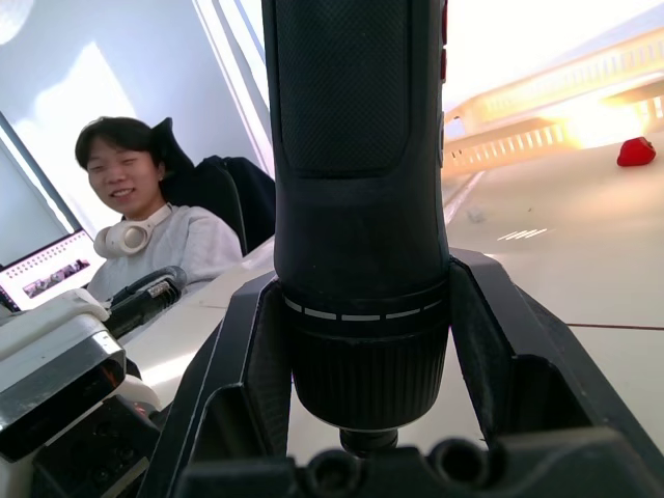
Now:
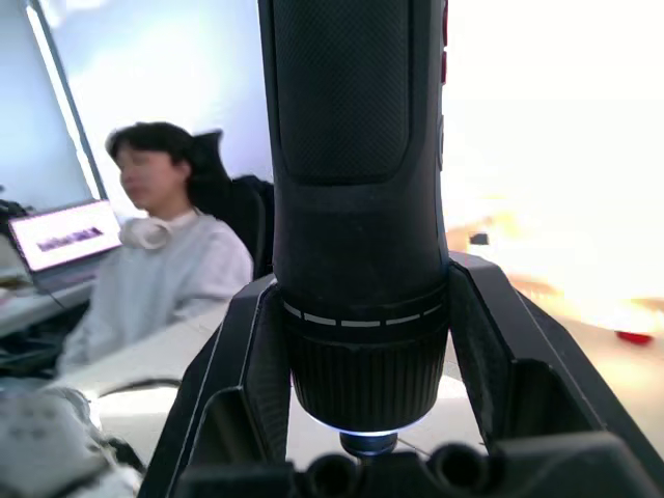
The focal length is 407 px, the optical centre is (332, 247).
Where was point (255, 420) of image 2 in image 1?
on the gripper
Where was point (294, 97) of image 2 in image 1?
on the gripper
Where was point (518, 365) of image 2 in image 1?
on the gripper
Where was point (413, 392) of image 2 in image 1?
on the gripper
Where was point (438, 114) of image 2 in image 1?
on the gripper
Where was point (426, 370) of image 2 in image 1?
on the gripper
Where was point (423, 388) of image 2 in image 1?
on the gripper
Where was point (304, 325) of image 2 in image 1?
on the gripper
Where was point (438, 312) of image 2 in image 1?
on the gripper
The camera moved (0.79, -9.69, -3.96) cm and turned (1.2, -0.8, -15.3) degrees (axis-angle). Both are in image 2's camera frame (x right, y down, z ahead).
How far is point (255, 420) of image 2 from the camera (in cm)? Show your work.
Match in image 1: it moves with the camera, so can't triangulate
Depth by eye ≈ 6.3 cm
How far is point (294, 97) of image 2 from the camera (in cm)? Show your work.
Match in image 1: it moves with the camera, so can't triangulate
Depth by eye ≈ 6.8 cm
